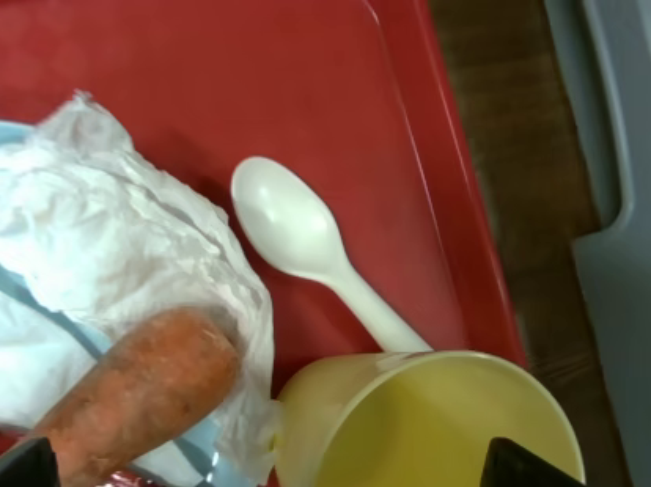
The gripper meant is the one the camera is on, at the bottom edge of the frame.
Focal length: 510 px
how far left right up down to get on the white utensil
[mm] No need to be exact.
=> Right by 5 mm and up by 11 mm
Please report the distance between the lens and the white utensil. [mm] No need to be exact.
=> Approx. 191 mm
